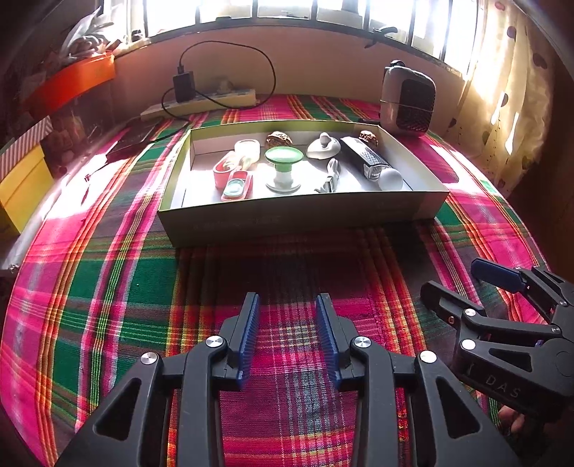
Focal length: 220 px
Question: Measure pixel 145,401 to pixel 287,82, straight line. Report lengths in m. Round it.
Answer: About 0.61 metres.

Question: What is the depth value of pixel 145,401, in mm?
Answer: About 44 millimetres.

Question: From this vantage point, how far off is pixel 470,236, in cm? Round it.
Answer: About 18 centimetres.

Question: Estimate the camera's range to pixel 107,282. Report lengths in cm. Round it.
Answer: About 13 centimetres.

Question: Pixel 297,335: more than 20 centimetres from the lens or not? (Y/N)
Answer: N.

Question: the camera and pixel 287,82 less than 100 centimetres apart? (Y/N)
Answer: Y.

